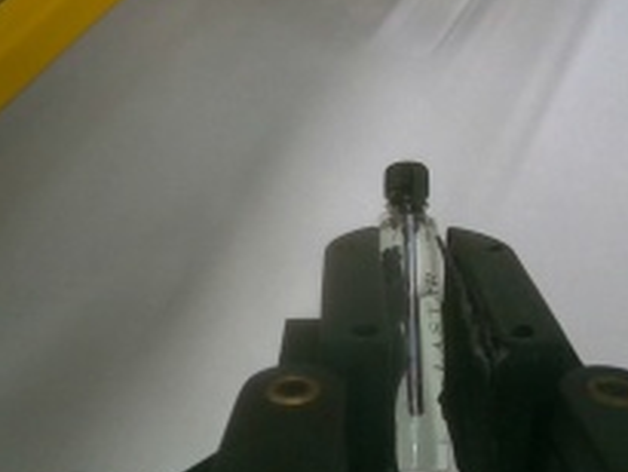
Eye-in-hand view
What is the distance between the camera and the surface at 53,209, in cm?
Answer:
About 16.6 centimetres.
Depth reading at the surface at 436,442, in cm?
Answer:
The surface at 436,442 sits about 8.4 centimetres away.
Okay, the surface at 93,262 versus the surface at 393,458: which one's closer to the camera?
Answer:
The surface at 393,458 is nearer the lens.
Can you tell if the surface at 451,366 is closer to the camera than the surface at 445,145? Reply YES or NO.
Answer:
YES
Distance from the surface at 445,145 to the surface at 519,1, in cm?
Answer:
About 6.6 centimetres.
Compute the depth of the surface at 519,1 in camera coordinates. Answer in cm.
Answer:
21.8 centimetres.
